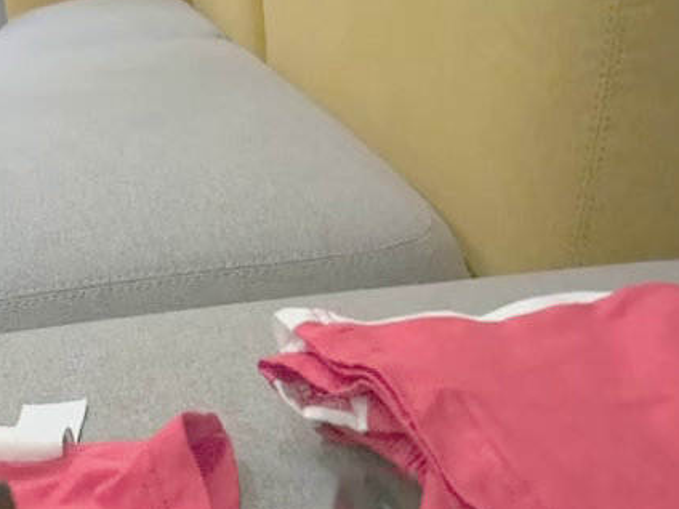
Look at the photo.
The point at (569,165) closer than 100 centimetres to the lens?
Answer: yes
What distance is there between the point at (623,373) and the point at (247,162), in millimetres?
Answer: approx. 464 millimetres
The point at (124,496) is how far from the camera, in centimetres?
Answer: approx. 21.3 centimetres
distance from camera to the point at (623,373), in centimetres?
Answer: approx. 25.4 centimetres
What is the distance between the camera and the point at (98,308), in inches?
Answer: approx. 20.7 inches
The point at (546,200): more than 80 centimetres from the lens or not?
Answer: no
